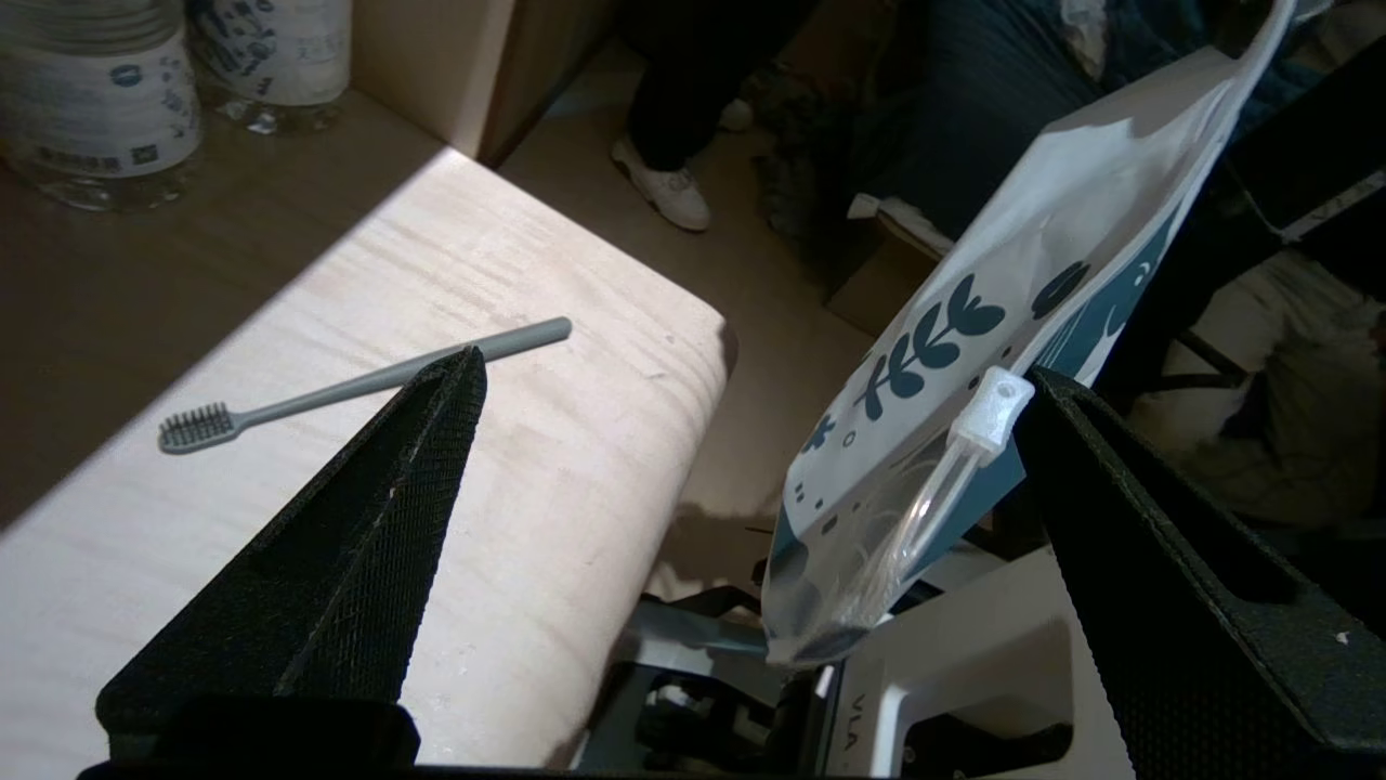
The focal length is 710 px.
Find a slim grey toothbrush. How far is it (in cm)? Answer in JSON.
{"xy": [358, 380], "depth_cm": 30.3}
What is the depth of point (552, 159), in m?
1.505
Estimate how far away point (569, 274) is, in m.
0.389
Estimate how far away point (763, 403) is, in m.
1.458
